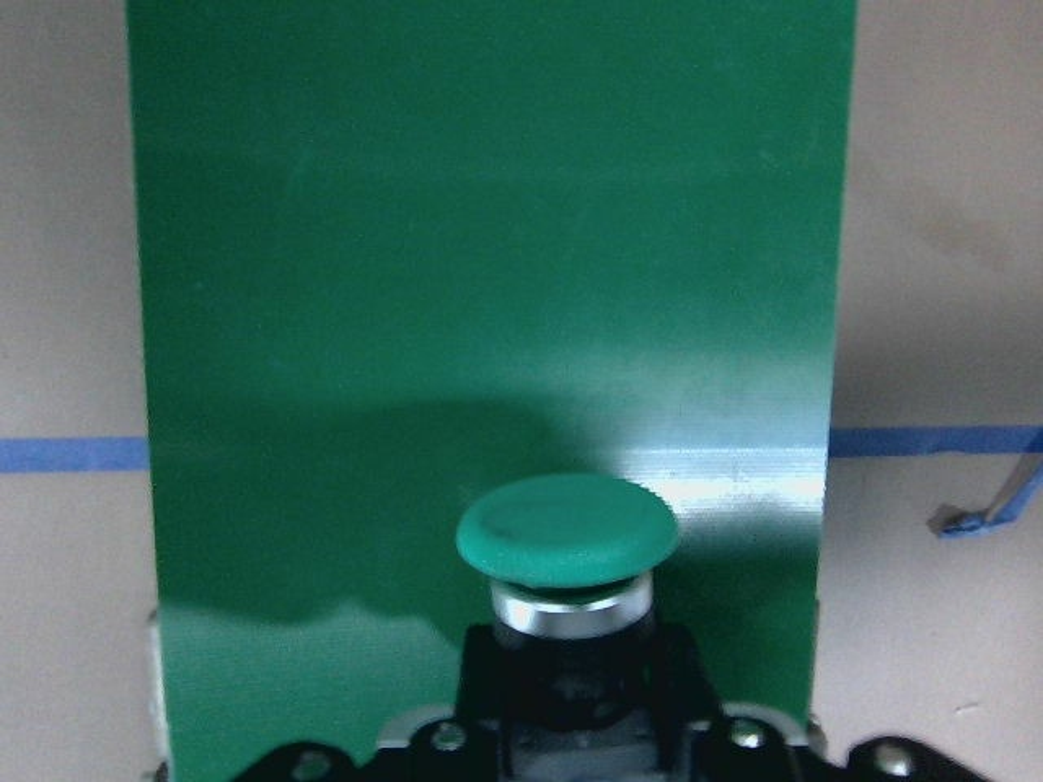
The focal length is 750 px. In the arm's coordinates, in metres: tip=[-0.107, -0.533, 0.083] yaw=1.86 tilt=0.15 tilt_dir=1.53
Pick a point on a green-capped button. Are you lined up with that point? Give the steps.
Green-capped button: pixel (577, 530)
Where the gripper would land: (584, 664)
Gap right in the image ≈ -0.005 m
Gap up in the image ≈ 0.036 m
Image right, in the arm's axes = (cos(yaw), sin(yaw)) = (cos(1.86), sin(1.86)) = (-0.285, 0.958)
Image up, in the arm's axes = (-sin(yaw), cos(yaw)) = (-0.958, -0.285)
Move = gap right * image right + gap up * image up = -0.005 * (-0.285, 0.958) + 0.036 * (-0.958, -0.285) = (-0.033, -0.015) m
Target = tip + move = (-0.107, -0.533) + (-0.033, -0.015) = (-0.140, -0.548) m
Length of the move = sqrt((-0.033)^2 + (-0.015)^2) = 0.036 m
Lined up (within 0.02 m)? 0.036 >= 0.02, so no
